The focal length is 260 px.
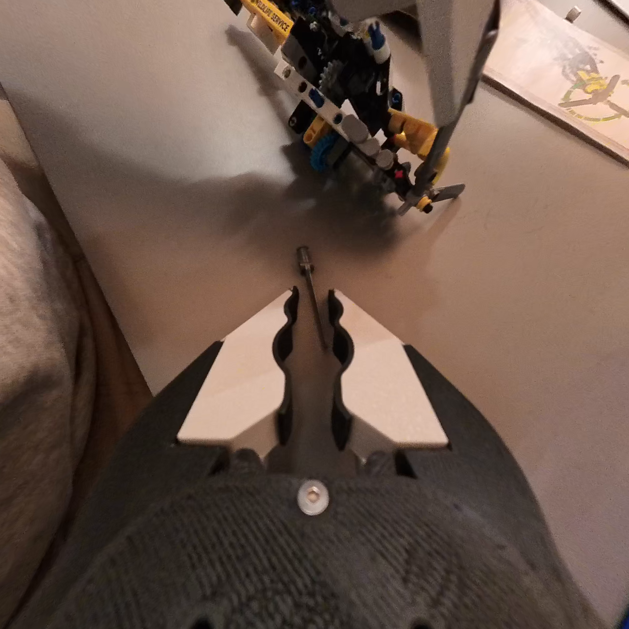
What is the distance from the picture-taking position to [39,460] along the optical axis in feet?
0.364

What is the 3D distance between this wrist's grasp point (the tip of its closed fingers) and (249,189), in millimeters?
82

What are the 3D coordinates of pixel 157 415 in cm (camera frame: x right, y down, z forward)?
(-4.1, 2.6, 6.9)

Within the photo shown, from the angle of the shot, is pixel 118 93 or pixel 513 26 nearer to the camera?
pixel 118 93

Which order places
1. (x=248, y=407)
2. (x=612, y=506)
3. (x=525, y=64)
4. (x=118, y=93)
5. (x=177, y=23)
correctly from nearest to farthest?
1. (x=248, y=407)
2. (x=612, y=506)
3. (x=118, y=93)
4. (x=177, y=23)
5. (x=525, y=64)

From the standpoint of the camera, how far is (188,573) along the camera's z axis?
0.041 m

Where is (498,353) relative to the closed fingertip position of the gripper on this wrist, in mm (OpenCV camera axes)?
(112, 38, 7)

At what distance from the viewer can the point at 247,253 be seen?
161 mm

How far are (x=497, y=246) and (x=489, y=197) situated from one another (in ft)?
0.129

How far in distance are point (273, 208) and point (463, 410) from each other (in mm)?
153

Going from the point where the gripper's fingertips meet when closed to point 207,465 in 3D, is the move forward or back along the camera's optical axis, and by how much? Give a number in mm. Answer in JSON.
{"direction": "back", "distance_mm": 94}

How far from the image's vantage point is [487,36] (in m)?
0.080

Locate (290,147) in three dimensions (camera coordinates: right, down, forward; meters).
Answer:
(-0.017, -0.116, 0.184)

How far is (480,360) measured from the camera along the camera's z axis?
0.517 feet

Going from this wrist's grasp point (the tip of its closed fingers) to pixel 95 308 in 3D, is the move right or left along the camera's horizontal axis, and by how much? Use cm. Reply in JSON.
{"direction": "left", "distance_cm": 12.0}

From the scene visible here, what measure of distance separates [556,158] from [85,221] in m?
0.334

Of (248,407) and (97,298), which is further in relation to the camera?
(97,298)

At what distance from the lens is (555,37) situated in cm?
24.1

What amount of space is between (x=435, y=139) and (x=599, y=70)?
27.5 cm

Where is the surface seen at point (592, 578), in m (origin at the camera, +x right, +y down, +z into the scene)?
(0.140, 0.133, 0.133)

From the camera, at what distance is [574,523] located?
139 mm

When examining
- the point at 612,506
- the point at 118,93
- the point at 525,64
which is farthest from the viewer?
the point at 525,64

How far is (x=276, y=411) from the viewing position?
70 mm

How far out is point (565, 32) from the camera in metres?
0.245

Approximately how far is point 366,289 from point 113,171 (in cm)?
17.5

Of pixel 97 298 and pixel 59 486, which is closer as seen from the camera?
pixel 59 486

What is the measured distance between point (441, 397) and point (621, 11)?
1.514 feet
